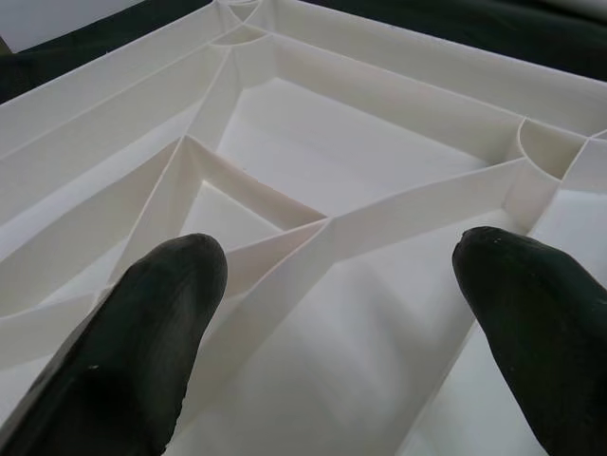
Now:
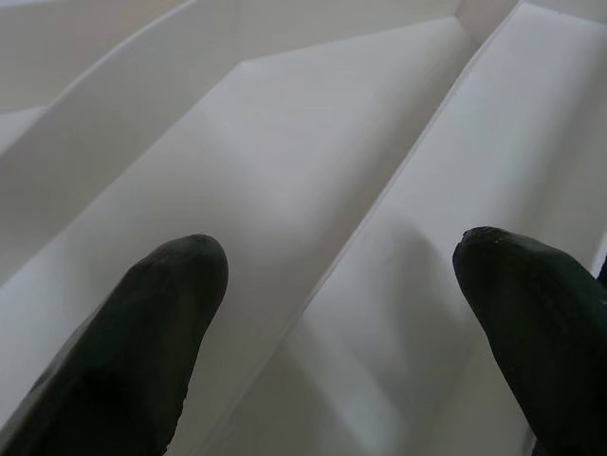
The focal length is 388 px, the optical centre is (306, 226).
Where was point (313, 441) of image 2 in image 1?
out of view
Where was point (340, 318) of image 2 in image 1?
out of view
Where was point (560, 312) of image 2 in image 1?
on the gripper
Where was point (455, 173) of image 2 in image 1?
hidden
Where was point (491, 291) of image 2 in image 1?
on the gripper
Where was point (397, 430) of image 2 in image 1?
out of view
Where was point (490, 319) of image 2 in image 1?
on the gripper
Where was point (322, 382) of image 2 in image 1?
out of view
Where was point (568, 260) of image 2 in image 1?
on the gripper
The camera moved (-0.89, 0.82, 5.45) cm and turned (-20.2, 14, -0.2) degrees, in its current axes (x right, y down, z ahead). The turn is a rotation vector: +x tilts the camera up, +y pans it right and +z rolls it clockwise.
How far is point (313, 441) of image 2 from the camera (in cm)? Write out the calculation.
In image 1: out of view, so can't triangulate
Depth ≈ 9.3 cm
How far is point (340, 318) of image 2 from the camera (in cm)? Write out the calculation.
In image 1: out of view, so can't triangulate
Depth ≈ 10.6 cm
